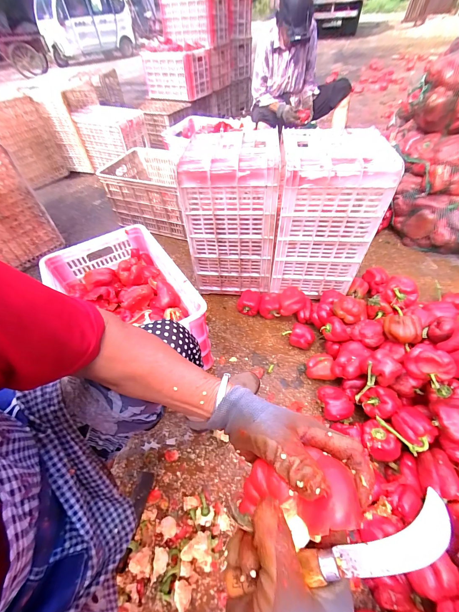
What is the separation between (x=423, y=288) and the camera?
104.3 cm

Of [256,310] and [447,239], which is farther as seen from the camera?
[447,239]

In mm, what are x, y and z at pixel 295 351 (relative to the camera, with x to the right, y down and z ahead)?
(230, 163, 884)

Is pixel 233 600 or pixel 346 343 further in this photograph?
pixel 346 343

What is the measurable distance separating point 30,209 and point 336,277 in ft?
4.676

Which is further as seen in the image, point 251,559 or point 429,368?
point 429,368

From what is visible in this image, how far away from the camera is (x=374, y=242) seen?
128.0 cm

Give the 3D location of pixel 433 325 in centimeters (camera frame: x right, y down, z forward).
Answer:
(57.1, 5.6, 71.8)

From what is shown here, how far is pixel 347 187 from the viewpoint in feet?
2.253

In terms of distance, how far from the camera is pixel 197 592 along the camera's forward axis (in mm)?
509

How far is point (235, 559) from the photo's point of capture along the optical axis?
0.640 feet

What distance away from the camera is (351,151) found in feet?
2.620

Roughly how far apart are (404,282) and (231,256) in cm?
55.4

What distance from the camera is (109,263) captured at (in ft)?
2.978

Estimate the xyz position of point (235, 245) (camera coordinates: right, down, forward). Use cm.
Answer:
(1.8, -20.6, 87.9)

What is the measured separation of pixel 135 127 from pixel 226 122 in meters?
0.729

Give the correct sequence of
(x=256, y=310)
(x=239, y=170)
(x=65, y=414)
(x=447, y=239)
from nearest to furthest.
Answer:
(x=65, y=414), (x=239, y=170), (x=256, y=310), (x=447, y=239)

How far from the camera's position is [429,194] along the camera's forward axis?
3.695 ft

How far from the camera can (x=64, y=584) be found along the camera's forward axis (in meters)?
0.270

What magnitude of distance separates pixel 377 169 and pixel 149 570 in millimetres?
1088

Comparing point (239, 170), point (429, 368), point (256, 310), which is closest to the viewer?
point (429, 368)

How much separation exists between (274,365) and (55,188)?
7.537 feet

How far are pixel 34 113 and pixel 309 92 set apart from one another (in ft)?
6.505
